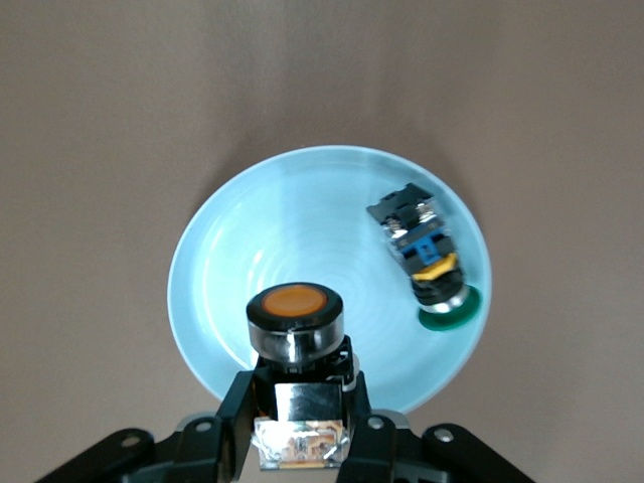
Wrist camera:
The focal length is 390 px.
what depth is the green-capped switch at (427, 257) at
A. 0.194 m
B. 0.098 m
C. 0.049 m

A.

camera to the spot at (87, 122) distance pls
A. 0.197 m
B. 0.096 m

A.

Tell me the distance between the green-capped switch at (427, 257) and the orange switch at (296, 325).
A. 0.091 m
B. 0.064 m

A.

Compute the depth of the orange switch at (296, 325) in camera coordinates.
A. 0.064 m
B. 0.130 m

B.

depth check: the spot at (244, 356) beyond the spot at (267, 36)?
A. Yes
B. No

A.

